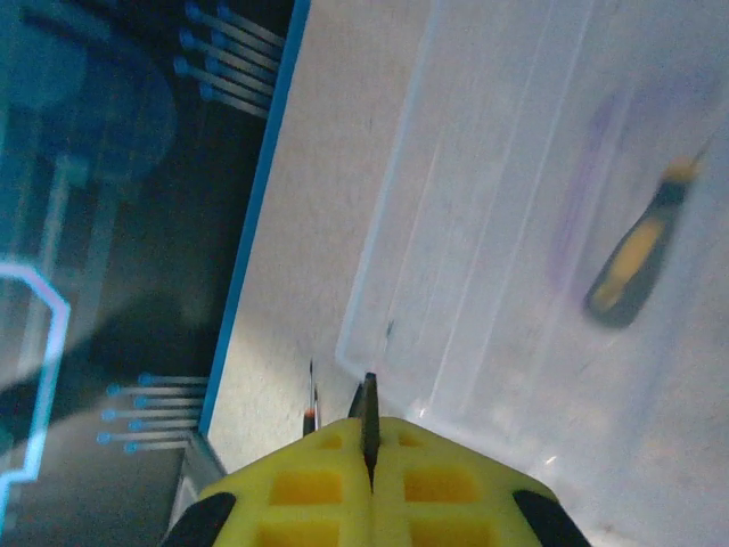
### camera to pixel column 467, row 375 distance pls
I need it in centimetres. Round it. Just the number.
31

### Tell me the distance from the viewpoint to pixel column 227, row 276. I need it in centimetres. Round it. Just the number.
70

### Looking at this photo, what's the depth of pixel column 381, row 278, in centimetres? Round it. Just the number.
39

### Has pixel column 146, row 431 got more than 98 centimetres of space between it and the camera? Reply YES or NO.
NO

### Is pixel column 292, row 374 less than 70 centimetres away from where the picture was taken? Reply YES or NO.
YES

